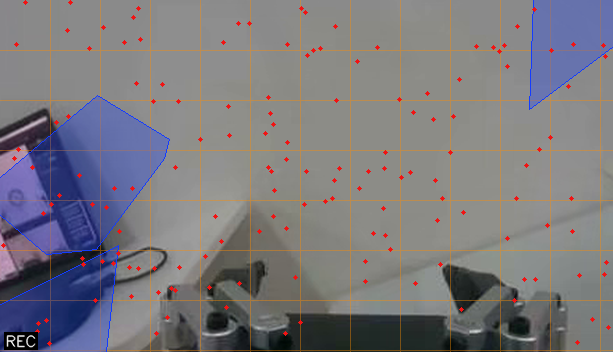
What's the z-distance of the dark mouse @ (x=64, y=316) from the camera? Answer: Roughly 50.6 cm
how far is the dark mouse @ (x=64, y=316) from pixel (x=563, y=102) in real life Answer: Roughly 66.5 cm
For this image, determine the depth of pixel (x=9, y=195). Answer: Roughly 77.7 cm
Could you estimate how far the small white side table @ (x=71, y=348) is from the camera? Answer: Roughly 46.1 cm
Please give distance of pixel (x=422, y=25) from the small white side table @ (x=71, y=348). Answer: Roughly 55.3 cm
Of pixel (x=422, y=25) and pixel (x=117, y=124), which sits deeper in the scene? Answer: Pixel (x=117, y=124)
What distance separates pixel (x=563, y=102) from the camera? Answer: Roughly 60.1 cm
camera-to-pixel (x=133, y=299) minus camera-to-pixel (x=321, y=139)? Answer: Roughly -16.4 cm
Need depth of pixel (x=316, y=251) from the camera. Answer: Roughly 73.9 cm
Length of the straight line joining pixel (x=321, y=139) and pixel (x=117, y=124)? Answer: Roughly 32.4 cm
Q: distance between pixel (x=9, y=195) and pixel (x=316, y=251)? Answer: Roughly 51.0 cm
